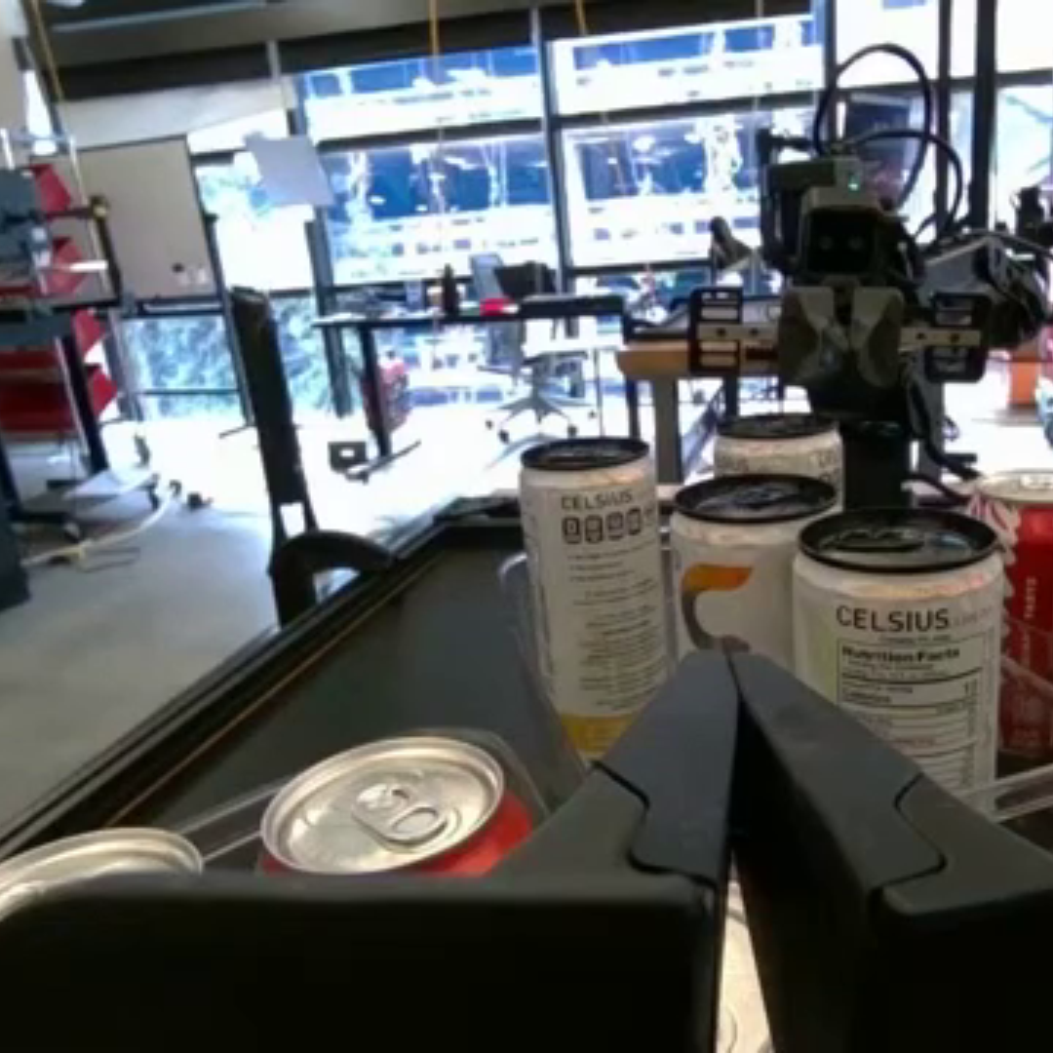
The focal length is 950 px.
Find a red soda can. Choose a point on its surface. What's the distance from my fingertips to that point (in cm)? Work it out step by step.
Where the fingertips would meet: pixel (729, 698), depth ≈ 11.0 cm
Red soda can: pixel (402, 805), depth ≈ 24.3 cm
Ahead = object depth − fingertip depth = 24.3 − 11.0 = 13.3 cm
Right of the fingertips ≈ -7.2 cm
Down from the fingertips ≈ 5.1 cm
Total distance = √(ahead² + right² + down²) = √(13.3² + (-7.2)² + 5.1²) = 16.0 cm
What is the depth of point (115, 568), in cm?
357.9
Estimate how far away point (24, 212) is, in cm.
343.9
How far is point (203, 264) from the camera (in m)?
3.659
